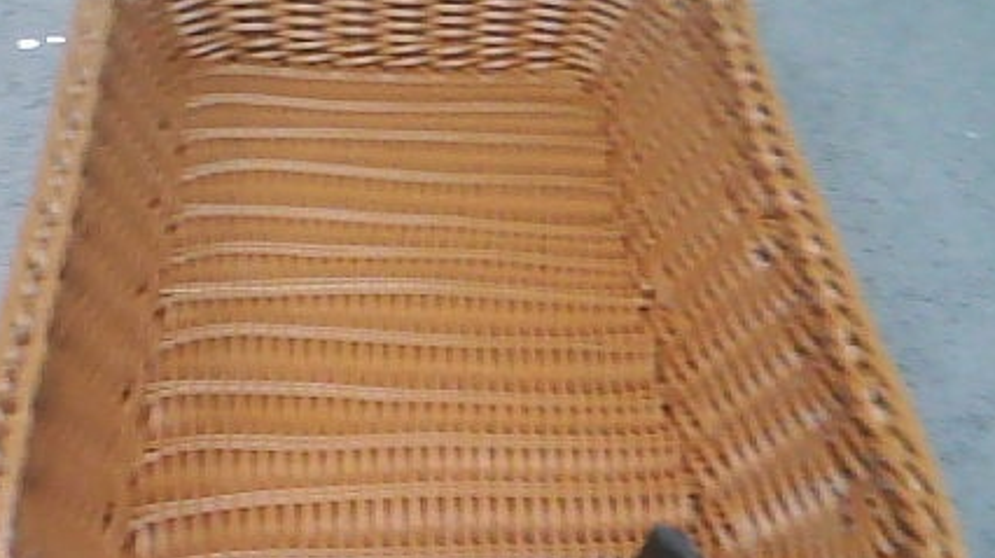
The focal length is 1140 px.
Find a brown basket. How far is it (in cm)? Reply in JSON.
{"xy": [430, 271], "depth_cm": 40.5}
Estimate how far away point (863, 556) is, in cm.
29.4
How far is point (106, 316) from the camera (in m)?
0.346
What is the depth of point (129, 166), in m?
0.392
